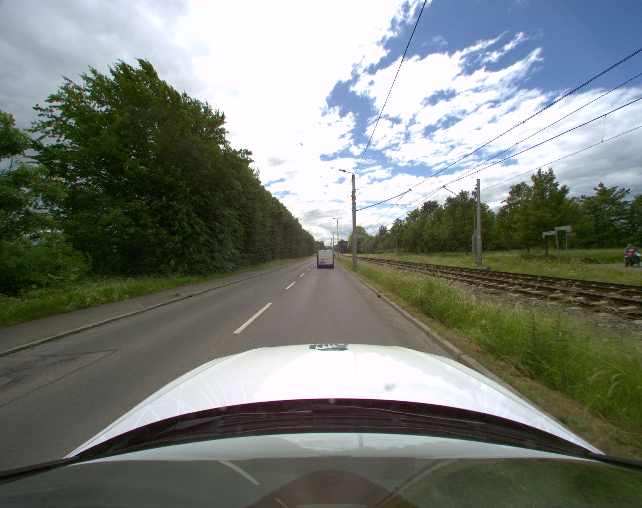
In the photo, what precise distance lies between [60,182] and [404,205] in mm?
21399

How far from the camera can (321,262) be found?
24.8 m

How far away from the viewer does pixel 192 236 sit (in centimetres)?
1581

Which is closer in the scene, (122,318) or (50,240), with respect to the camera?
(122,318)

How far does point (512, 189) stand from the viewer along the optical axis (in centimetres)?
3614

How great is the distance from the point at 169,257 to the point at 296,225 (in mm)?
47200

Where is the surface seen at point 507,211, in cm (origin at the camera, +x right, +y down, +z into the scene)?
(2798, -619, 3692)

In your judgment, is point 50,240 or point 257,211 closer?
point 50,240

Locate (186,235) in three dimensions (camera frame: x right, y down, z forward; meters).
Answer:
(-9.02, -1.09, 15.59)

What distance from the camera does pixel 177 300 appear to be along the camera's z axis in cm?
880

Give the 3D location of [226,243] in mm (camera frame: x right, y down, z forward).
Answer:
(-8000, -698, 19475)

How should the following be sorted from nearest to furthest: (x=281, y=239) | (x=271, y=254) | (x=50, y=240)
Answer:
(x=50, y=240) < (x=271, y=254) < (x=281, y=239)

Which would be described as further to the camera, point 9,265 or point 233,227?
point 233,227

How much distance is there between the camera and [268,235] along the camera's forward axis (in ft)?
123

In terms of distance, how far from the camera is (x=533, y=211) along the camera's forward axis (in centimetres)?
2355

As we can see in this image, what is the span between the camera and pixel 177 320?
5913 mm

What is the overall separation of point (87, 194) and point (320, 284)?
1482cm

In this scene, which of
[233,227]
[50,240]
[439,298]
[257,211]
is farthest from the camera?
[257,211]

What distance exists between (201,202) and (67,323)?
39.9ft

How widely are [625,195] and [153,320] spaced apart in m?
68.1

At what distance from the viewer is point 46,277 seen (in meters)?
7.45

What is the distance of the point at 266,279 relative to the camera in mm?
15802

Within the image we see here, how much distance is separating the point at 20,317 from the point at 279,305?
612 cm
